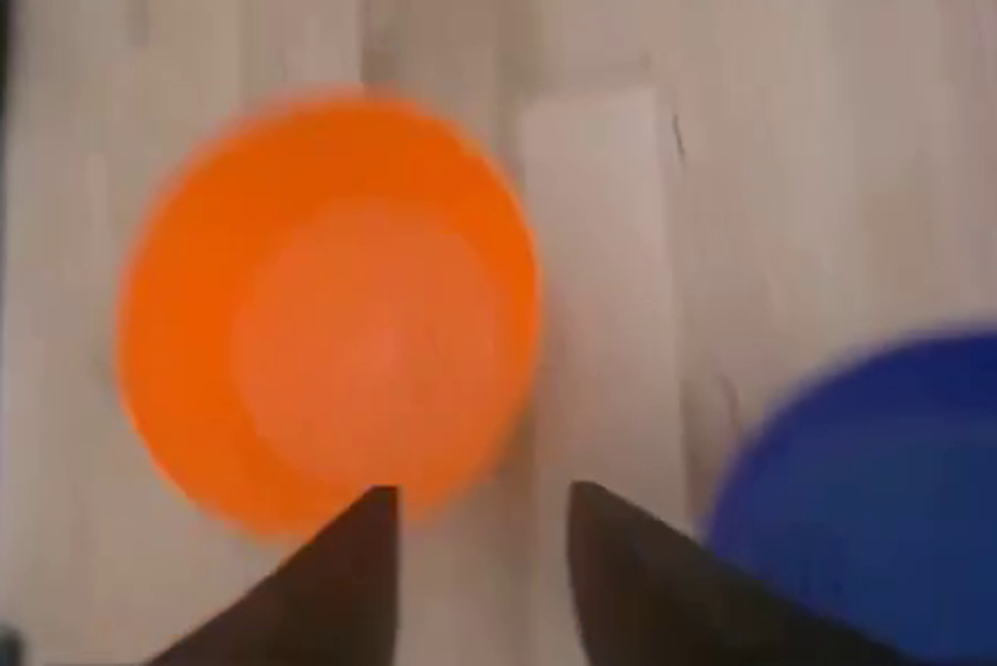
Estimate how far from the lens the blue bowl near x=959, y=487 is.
approximately 0.180 m
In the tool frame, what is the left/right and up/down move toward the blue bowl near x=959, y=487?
right 0.122 m; down 0.030 m
